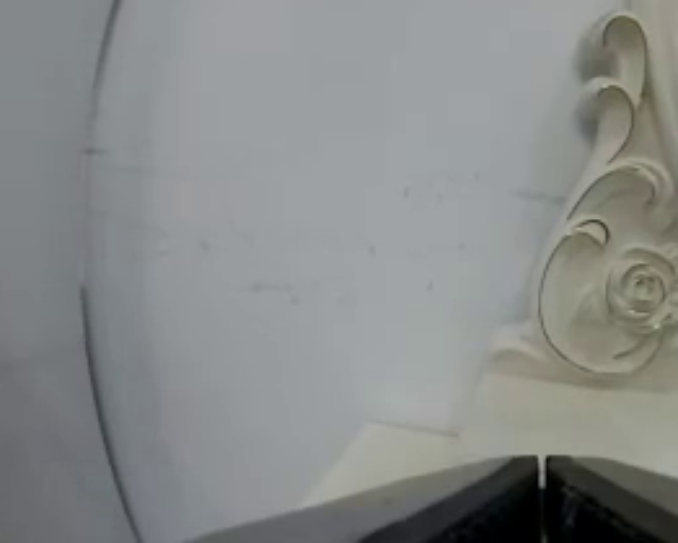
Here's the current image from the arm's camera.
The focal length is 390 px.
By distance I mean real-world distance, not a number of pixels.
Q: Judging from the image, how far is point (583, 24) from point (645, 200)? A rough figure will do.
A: Approx. 20 centimetres.
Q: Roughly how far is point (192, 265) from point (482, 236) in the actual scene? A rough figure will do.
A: Approx. 36 centimetres.
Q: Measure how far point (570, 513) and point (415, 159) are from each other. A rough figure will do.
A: Approx. 35 centimetres.
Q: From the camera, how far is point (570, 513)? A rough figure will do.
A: Approx. 8 centimetres.
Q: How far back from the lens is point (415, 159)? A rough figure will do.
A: Approx. 38 centimetres.
